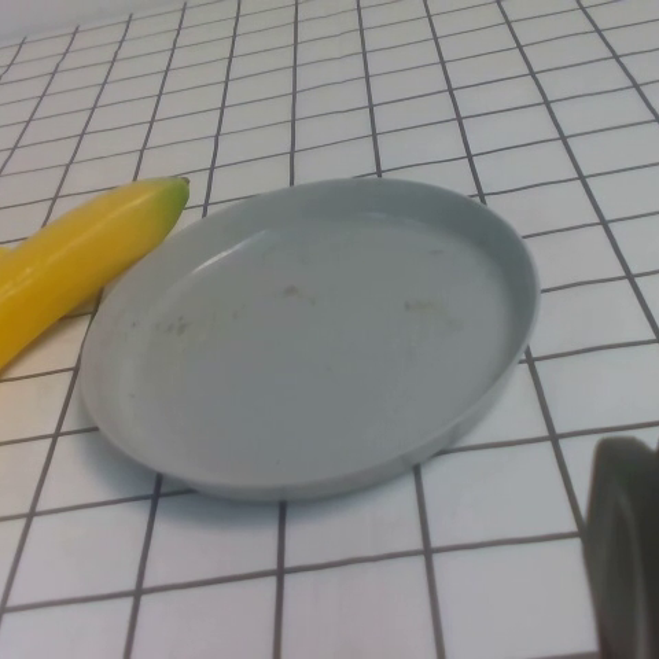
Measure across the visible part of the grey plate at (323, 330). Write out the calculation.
Real span ≈ 17.9 cm
Opposite edges: (83, 398), (538, 284)
Apparent span = sqrt((538 - 83)^2 + (398 - 284)^2) = 469 px
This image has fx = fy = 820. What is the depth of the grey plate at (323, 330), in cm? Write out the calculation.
Distance from the camera = focal length * real span / apparent span = 820 * 17.9 / 469 = 31.3 cm
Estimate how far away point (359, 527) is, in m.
0.269
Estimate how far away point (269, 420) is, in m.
0.309
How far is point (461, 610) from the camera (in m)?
0.241
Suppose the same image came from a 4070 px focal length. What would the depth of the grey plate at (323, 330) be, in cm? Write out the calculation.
Distance from the camera = focal length * real span / apparent span = 4070 * 17.9 / 469 = 155.3 cm
